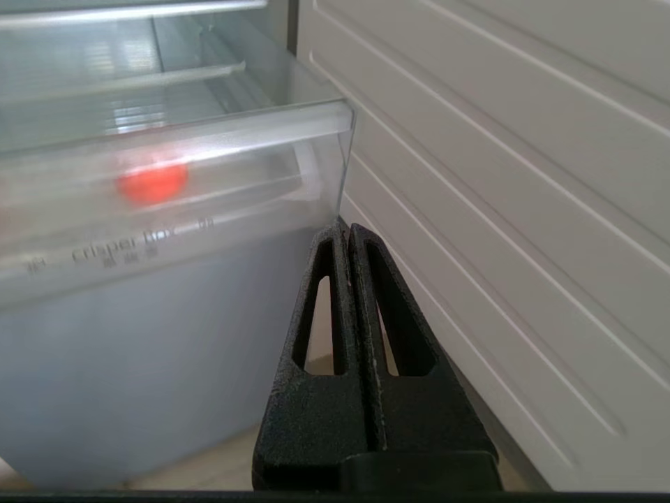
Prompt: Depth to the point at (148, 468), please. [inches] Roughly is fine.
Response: That's 42 in.

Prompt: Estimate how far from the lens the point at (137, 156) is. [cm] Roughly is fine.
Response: It's 39 cm away.

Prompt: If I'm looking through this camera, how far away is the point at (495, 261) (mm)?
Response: 322 mm from the camera.

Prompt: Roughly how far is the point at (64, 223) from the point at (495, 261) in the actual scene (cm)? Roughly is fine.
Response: ~36 cm

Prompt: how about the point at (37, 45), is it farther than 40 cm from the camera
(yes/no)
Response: yes

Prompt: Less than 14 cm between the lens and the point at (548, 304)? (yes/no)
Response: no

